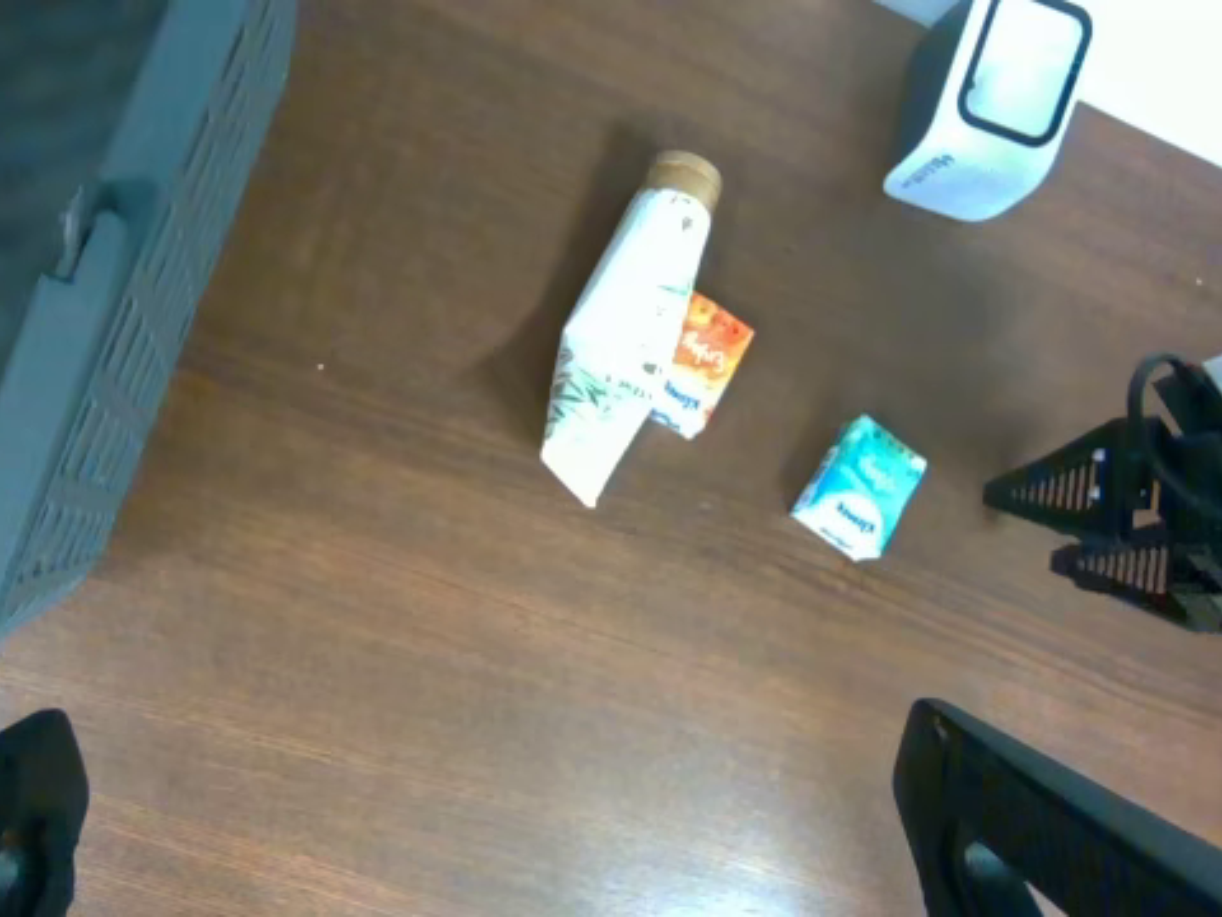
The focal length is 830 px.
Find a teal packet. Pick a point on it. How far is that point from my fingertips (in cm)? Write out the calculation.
Where the fingertips would meet: at (489, 753), depth ≈ 9.5 cm
Teal packet: at (859, 492), depth ≈ 49.7 cm
Forward = object depth − fingertip depth = 49.7 − 9.5 = 40.2 cm
Right of the fingertips ≈ 21.9 cm
Down from the fingertips ≈ -1.4 cm
Straight-line distance = √(forward² + right² + down²) = √(40.2² + 21.9² + (-1.4)²) = 45.8 cm
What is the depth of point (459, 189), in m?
0.50
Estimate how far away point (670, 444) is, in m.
0.51
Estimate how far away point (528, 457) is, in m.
0.49
